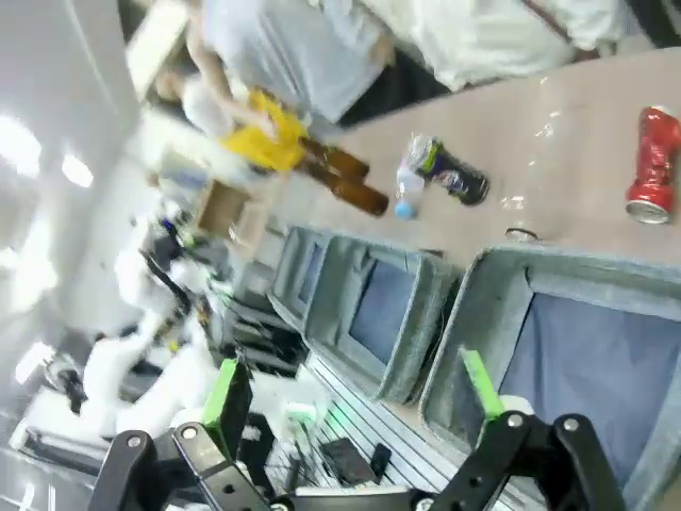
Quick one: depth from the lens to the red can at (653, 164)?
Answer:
28.9 cm
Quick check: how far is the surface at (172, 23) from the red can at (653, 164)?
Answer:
486.7 cm
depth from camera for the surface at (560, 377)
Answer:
35.5 cm
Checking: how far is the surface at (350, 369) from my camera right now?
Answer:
61.9 cm
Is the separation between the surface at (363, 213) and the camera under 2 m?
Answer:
yes
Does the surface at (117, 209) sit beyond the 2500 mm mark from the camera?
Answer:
yes
